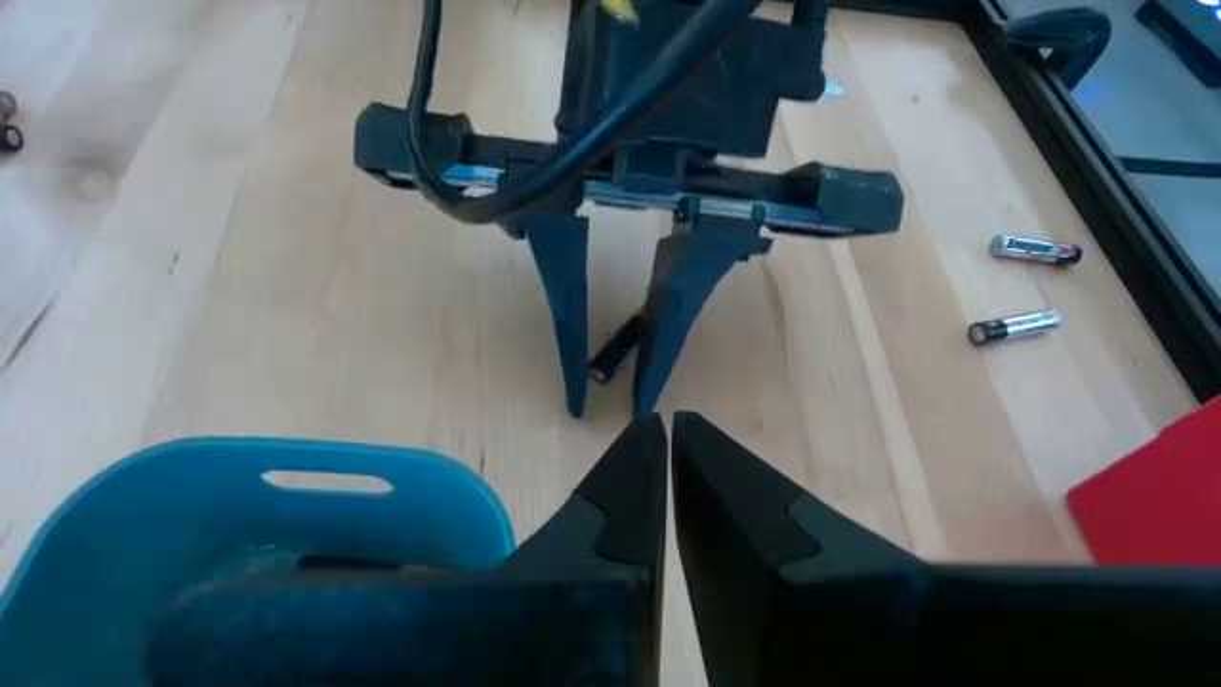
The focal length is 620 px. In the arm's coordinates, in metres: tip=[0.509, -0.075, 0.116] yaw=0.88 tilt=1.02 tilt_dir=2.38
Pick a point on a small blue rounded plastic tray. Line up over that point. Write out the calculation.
Small blue rounded plastic tray: at (184, 518)
Where the gripper would land: (596, 613)
Offset right in the image ≈ -0.114 m
Offset up in the image ≈ 0.009 m
Image right, in the arm's axes = (cos(yaw), sin(yaw)) = (cos(0.88), sin(0.88)) = (0.637, 0.771)
Image up, in the arm's axes = (-sin(yaw), cos(yaw)) = (-0.771, 0.637)
Move = offset right · image right + offset up · image up = -0.114 · (0.637, 0.771) + 0.009 · (-0.771, 0.637) = (-0.080, -0.082) m
Goal = tip + move = (0.509, -0.075) + (-0.080, -0.082) = (0.429, -0.157) m
Length of the move = √((-0.080)² + (-0.082)²) = 0.115 m
Lined up before moving (within 0.02 m)? 0.115 ≥ 0.02, so no
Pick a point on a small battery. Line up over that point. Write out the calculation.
Small battery: at (1012, 247)
Where the gripper would land: (596, 613)
Offset right in the image ≈ 0.207 m
Offset up in the image ≈ 0.179 m
Image right, in the arm's axes = (cos(yaw), sin(yaw)) = (cos(0.88), sin(0.88)) = (0.637, 0.771)
Image up, in the arm's axes = (-sin(yaw), cos(yaw)) = (-0.771, 0.637)
Move = offset right · image right + offset up · image up = 0.207 · (0.637, 0.771) + 0.179 · (-0.771, 0.637) = (-0.006, 0.274) m
Goal = tip + move = (0.509, -0.075) + (-0.006, 0.274) = (0.503, 0.199) m
Length of the move = √((-0.006)² + 0.274²) = 0.274 m
Lined up before moving (within 0.02 m)? 0.274 ≥ 0.02, so no
